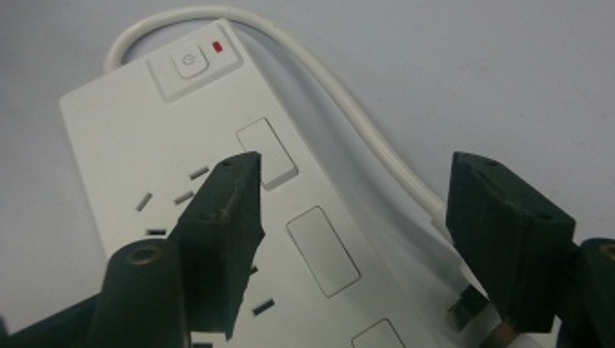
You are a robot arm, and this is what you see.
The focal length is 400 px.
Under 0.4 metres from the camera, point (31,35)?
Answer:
Yes
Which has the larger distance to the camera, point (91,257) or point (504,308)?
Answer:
Point (91,257)
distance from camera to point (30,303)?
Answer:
About 0.171 metres
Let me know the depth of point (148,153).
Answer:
About 0.162 metres
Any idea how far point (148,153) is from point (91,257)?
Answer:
About 0.054 metres
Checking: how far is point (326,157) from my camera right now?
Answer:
About 0.180 metres
